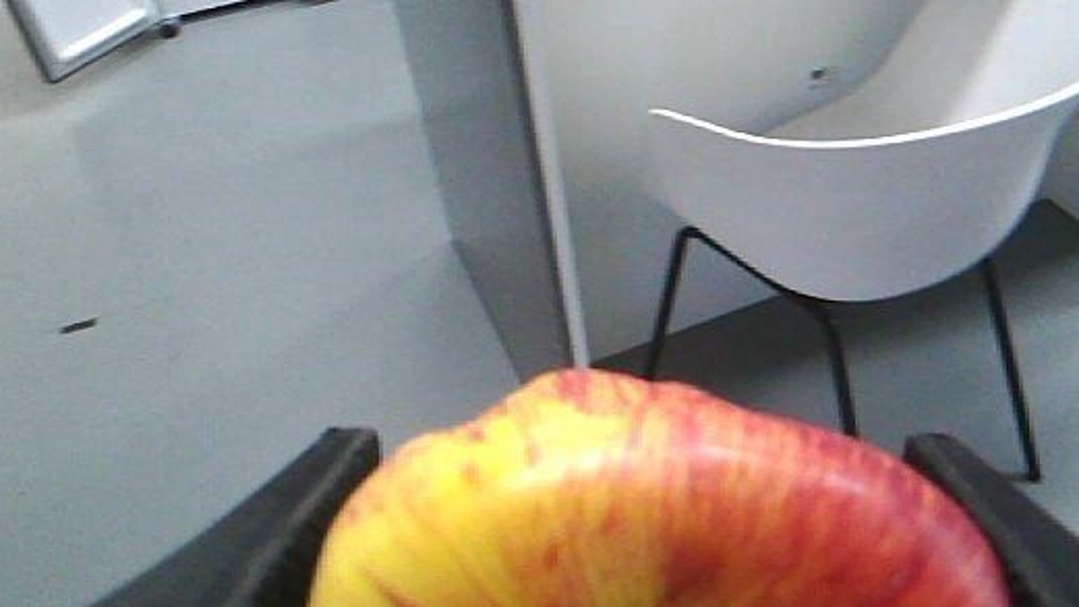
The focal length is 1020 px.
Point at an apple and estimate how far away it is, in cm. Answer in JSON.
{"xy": [614, 576], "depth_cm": 8.9}
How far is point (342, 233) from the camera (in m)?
2.148
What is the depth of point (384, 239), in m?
2.120
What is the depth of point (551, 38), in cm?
133.8
